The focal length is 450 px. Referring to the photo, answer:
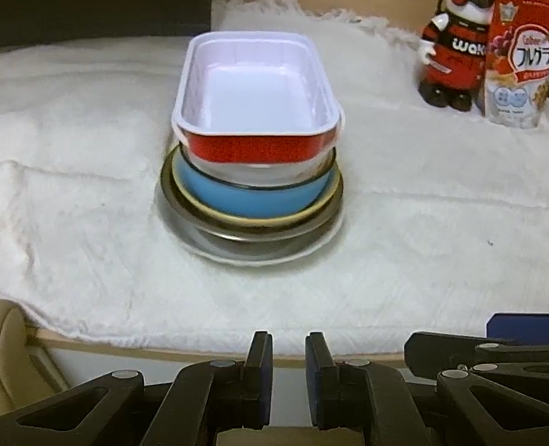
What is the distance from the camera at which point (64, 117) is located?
510mm

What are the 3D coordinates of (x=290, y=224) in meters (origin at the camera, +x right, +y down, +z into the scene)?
(0.013, 0.001, 0.380)

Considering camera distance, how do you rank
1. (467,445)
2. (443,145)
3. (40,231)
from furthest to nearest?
1. (443,145)
2. (40,231)
3. (467,445)

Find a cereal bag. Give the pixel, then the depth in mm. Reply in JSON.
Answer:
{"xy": [527, 68], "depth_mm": 613}

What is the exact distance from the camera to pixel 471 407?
0.075 metres

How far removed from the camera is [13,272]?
37.4cm

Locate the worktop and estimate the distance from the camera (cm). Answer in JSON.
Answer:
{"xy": [165, 352], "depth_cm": 34.8}

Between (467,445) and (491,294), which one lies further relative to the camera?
(491,294)

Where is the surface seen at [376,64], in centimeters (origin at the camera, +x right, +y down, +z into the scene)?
(16.9, -26.5, 69.9)

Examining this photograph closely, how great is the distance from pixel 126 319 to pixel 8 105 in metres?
0.366

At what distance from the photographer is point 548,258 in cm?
46.4

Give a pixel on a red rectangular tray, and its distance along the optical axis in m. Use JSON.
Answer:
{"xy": [261, 146], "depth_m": 0.321}

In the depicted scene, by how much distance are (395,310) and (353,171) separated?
0.665 feet

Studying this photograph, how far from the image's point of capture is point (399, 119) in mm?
646

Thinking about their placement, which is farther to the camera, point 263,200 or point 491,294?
point 491,294

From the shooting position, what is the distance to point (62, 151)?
1.589 ft

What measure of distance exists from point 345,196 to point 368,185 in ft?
0.129

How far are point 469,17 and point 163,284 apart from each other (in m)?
0.571

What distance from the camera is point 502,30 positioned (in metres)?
0.571

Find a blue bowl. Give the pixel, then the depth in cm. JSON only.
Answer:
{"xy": [249, 200], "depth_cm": 36.2}

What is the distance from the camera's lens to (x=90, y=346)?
0.340m
